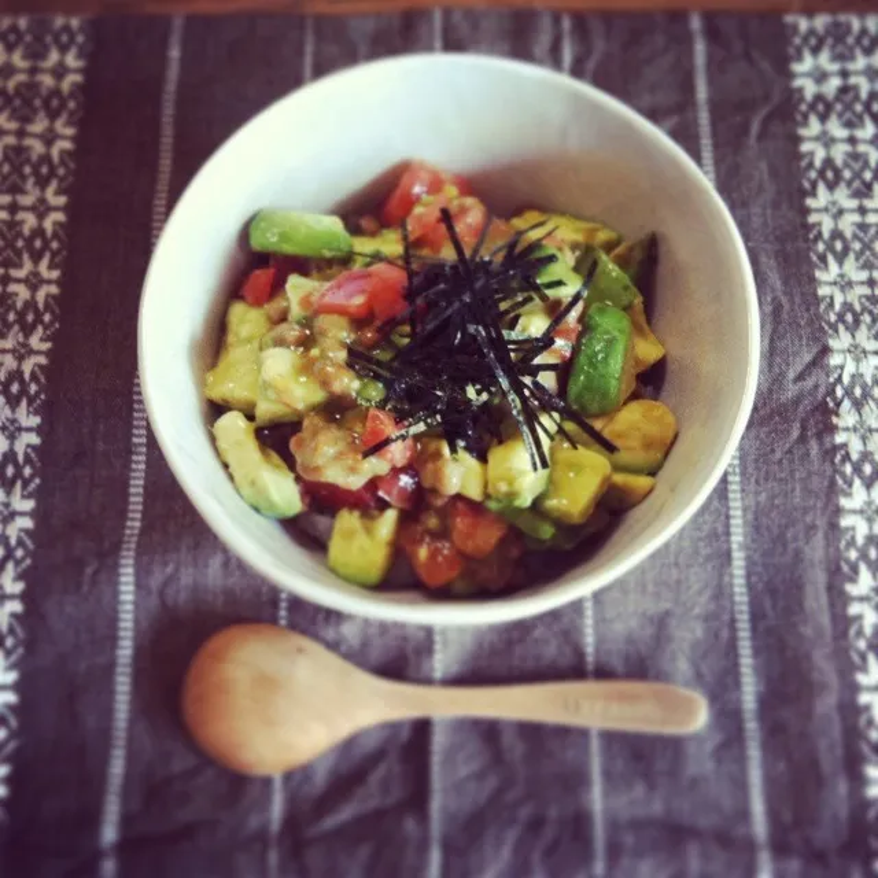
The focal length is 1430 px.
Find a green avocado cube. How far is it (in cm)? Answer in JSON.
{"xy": [238, 358], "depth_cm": 36.6}
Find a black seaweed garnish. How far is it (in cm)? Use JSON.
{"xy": [472, 349], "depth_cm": 36.0}
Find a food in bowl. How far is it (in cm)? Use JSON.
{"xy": [439, 384], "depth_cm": 35.6}
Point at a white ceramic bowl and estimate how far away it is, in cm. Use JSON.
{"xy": [506, 170], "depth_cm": 40.0}
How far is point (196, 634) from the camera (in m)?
0.37
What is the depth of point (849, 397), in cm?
39.1
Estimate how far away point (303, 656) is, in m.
0.36
